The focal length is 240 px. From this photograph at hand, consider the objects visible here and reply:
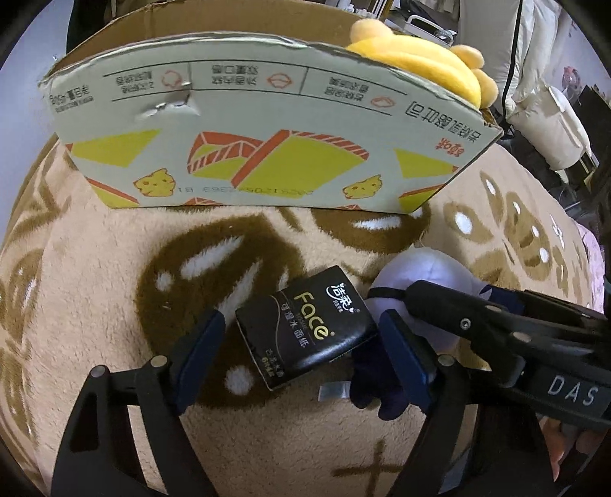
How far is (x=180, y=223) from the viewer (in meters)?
0.139

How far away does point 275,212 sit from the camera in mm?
158

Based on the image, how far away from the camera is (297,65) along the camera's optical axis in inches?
2.47

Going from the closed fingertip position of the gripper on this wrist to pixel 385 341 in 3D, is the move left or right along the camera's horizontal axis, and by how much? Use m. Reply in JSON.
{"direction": "right", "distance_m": 0.038}

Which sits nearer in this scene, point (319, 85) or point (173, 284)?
point (319, 85)

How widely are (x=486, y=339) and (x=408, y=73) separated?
10.5 cm

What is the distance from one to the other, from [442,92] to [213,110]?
9.6cm

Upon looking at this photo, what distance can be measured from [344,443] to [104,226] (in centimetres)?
22.0

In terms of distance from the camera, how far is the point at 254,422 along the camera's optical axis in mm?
108

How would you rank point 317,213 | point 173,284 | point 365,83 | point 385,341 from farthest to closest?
point 317,213 > point 173,284 > point 385,341 > point 365,83

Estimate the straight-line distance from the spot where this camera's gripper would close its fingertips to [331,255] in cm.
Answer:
4.6

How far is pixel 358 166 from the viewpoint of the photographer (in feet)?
0.401

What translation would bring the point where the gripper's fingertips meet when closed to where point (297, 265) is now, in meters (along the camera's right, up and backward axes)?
(-0.003, 0.025, -0.020)

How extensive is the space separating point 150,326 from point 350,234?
14.7 cm

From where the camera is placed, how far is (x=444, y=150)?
0.109 m

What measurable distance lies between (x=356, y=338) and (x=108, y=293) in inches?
5.98

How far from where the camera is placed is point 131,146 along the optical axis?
3.23 inches

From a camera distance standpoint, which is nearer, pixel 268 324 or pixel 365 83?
pixel 365 83

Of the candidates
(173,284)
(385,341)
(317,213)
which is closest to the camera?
(385,341)

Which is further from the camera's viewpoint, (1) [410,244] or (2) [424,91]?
(1) [410,244]

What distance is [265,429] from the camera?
0.108 meters

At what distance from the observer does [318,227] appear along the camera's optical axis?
0.163m

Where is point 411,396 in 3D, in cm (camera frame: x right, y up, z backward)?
(3.9, -5.2, -6.5)

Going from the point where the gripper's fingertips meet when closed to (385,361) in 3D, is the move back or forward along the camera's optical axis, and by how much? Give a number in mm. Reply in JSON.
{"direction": "back", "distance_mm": 20}

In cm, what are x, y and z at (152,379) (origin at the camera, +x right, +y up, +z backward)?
(-5.2, -4.5, -6.0)

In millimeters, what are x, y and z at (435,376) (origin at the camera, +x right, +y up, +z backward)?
(46, -43, -63)

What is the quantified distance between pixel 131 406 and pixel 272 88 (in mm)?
180
